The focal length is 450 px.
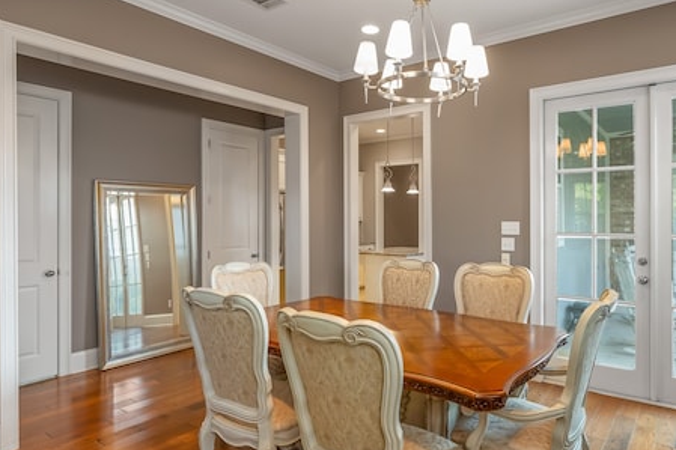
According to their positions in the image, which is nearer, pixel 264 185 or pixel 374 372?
pixel 374 372

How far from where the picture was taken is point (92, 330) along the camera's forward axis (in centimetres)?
424

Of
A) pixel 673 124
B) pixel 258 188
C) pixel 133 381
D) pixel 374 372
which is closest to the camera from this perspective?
pixel 374 372

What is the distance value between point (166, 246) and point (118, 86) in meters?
1.53

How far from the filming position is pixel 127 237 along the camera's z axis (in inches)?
173

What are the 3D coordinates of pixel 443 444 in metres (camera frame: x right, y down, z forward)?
(0.40, 0.83, 1.66)

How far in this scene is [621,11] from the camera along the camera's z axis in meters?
3.02

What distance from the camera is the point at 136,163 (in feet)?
14.7

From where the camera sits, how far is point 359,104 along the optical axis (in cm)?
462

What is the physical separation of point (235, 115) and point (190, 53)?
5.78 feet

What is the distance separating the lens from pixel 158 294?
181 inches

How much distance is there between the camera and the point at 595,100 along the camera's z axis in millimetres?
3213

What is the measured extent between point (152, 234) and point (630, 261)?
415cm

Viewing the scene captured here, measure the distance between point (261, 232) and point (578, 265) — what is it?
3.58m

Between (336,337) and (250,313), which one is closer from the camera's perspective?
(336,337)

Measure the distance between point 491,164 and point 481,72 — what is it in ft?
5.11

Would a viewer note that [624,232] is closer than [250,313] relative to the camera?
No

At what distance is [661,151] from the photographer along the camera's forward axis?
291 centimetres

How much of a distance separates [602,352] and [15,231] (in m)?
3.95

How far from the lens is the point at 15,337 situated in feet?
8.98

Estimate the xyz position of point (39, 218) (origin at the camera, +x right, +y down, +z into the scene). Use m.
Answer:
(-2.41, -0.04, 3.96)

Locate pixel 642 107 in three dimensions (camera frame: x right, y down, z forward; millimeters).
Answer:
(2151, -830, 3011)

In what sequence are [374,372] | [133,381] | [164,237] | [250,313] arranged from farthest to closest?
1. [164,237]
2. [133,381]
3. [250,313]
4. [374,372]
